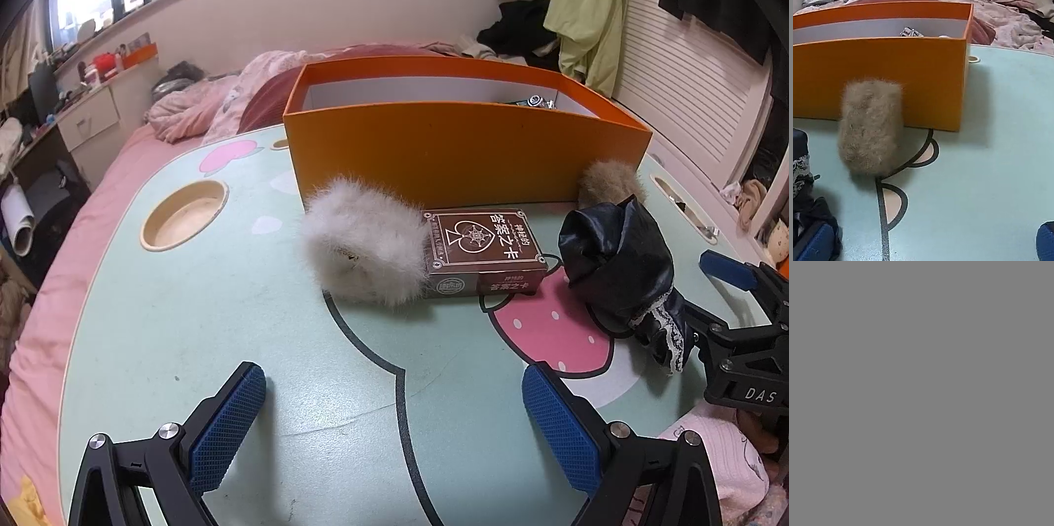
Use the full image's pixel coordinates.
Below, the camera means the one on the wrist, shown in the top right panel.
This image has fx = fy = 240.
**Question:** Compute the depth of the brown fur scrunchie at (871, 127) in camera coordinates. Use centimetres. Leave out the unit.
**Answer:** 12.8

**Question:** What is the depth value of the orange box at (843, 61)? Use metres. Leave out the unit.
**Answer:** 0.146

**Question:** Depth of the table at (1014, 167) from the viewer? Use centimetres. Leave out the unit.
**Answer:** 14.3

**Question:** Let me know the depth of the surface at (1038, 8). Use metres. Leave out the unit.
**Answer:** 1.033

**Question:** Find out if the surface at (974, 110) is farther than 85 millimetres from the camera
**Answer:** Yes

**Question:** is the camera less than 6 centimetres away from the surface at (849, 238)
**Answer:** No

